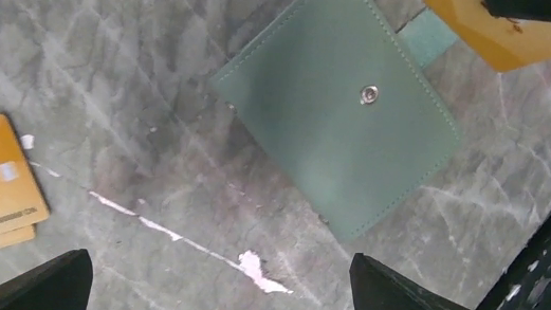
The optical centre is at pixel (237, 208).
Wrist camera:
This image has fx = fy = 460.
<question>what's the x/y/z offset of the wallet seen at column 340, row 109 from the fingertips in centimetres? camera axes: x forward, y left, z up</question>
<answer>[5.8, -5.3, 6.2]</answer>
